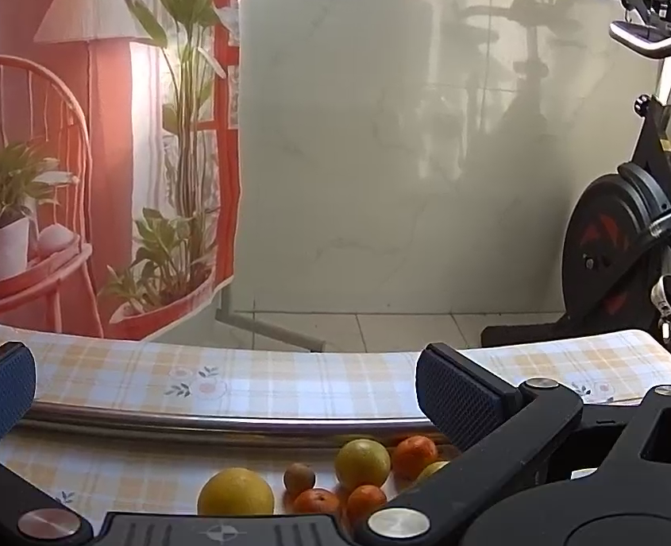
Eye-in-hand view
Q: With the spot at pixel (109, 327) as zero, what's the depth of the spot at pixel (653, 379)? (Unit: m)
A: -0.42 m
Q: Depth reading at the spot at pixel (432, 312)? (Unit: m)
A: 1.78 m
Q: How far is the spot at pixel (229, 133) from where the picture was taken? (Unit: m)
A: 1.30 m
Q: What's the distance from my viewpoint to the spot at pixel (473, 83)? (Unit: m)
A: 1.53 m
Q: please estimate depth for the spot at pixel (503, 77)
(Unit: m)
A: 1.54 m
